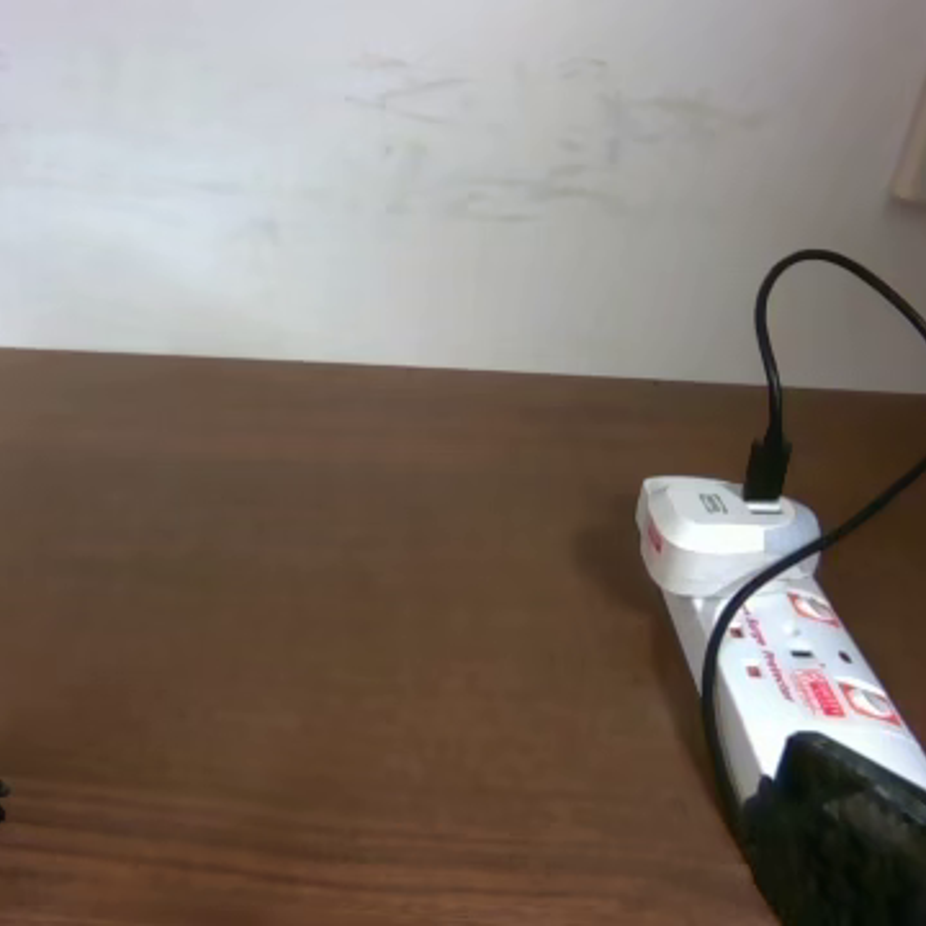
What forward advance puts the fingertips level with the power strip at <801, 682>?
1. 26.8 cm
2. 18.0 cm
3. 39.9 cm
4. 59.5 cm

2

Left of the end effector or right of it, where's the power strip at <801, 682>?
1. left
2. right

2

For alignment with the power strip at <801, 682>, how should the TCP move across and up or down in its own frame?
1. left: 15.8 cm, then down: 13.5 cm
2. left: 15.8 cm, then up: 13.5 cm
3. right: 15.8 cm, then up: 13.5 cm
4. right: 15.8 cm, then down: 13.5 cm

4

